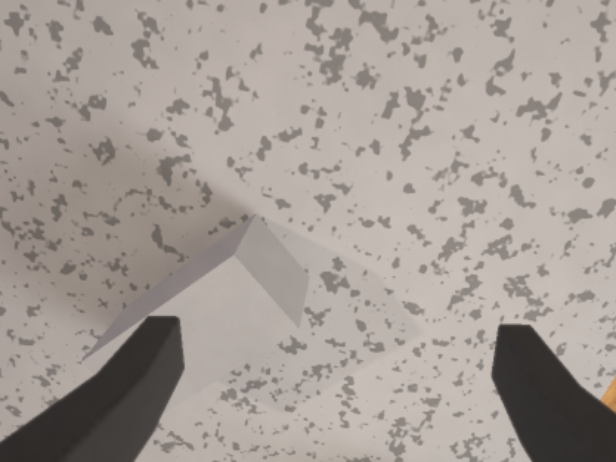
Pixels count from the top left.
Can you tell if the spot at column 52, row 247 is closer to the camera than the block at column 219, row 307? no
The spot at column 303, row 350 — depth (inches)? 11.8
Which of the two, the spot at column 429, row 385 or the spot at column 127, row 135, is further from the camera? spot at column 429, row 385
